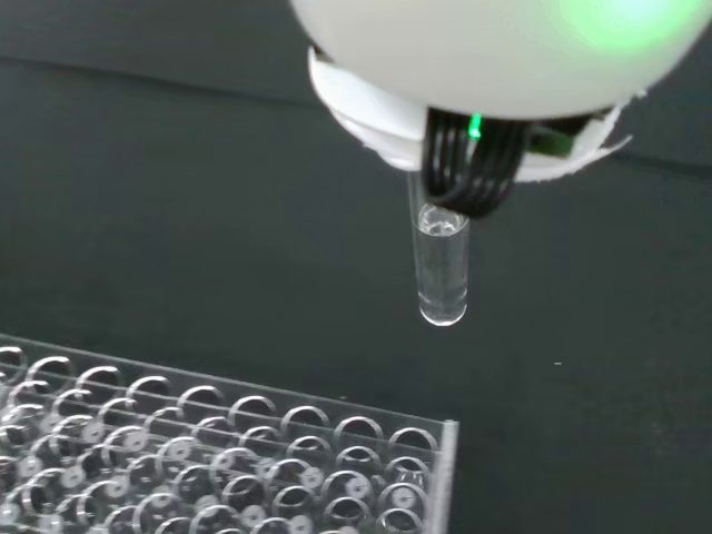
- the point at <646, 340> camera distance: 16.2 inches.
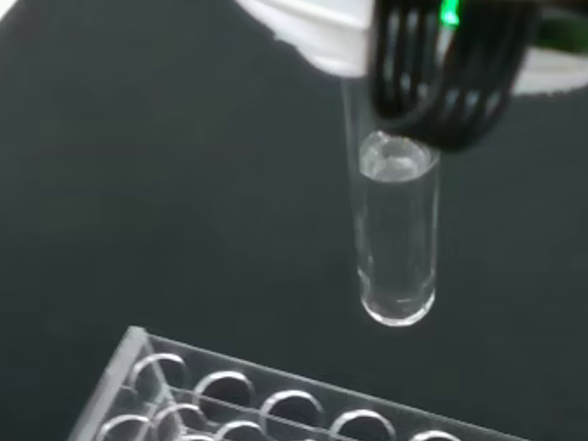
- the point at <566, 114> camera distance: 20.0 inches.
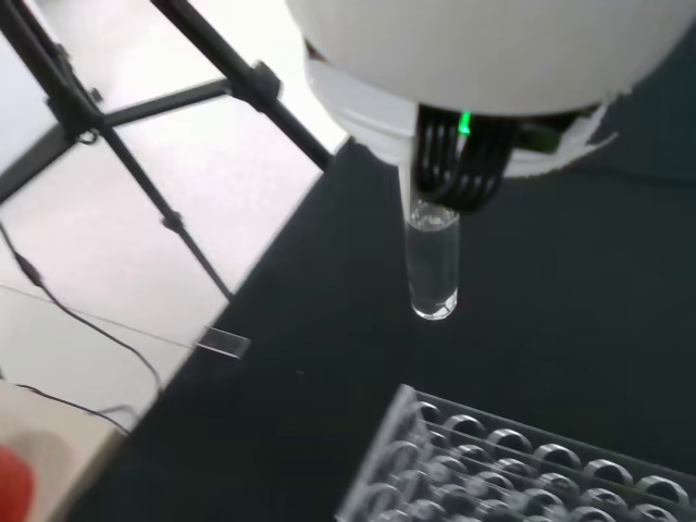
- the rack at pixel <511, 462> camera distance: 15.5 inches.
